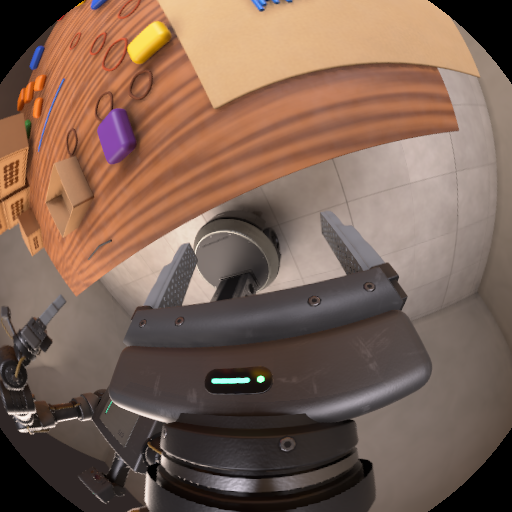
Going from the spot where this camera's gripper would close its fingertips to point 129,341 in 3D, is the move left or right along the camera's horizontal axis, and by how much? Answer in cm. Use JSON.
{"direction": "left", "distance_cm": 5.2}

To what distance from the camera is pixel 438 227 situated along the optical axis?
2.796 ft

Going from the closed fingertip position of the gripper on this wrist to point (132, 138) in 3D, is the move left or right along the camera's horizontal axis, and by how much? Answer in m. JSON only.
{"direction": "left", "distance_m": 0.263}

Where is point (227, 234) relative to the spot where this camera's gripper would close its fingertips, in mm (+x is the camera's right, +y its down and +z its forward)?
(-149, -97, 812)

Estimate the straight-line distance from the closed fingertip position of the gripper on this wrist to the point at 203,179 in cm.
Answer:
24.6

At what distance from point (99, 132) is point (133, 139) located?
0.105 m

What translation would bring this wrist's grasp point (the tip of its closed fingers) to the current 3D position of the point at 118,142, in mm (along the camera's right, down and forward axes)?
(-285, -220, 108)

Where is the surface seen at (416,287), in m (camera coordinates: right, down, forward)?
(1.364, 0.268, 1.148)

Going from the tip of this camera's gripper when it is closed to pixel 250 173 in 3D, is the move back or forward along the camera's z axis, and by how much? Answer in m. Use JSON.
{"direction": "forward", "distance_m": 0.158}

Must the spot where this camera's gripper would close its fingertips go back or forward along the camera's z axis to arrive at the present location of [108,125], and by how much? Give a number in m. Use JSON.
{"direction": "forward", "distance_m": 0.085}

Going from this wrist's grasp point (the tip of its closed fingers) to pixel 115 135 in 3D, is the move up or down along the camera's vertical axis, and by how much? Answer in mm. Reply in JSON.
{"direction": "up", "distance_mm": 236}

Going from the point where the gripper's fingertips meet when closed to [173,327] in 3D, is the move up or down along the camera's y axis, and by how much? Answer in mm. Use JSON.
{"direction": "down", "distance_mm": 43}

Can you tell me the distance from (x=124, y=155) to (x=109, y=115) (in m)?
0.107

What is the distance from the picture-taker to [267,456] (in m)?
0.020

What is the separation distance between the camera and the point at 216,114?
0.257m

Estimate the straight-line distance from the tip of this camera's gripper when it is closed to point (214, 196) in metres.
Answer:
0.235

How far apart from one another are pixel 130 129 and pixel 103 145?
77 mm

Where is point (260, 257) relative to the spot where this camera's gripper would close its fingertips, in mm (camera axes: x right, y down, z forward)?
(25, 24, 849)

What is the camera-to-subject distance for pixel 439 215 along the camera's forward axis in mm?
809

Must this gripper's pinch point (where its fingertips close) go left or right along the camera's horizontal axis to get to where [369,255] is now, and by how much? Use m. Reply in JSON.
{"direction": "right", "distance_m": 0.060}
